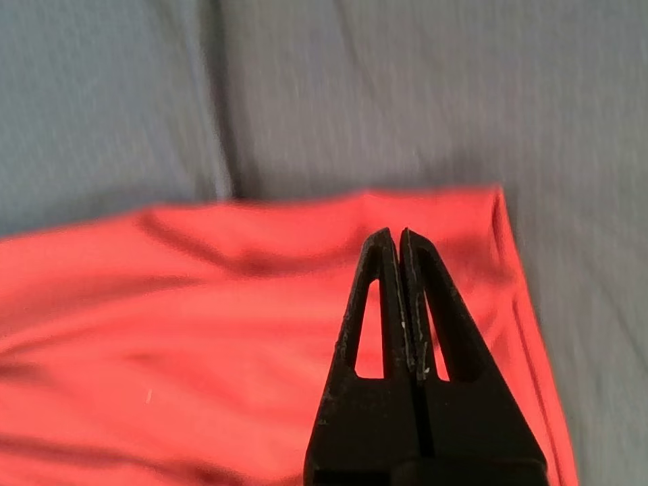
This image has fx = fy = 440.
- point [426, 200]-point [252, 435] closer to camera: point [426, 200]
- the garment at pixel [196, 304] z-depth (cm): 18.7
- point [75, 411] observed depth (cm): 24.0
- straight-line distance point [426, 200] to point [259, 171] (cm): 6.9
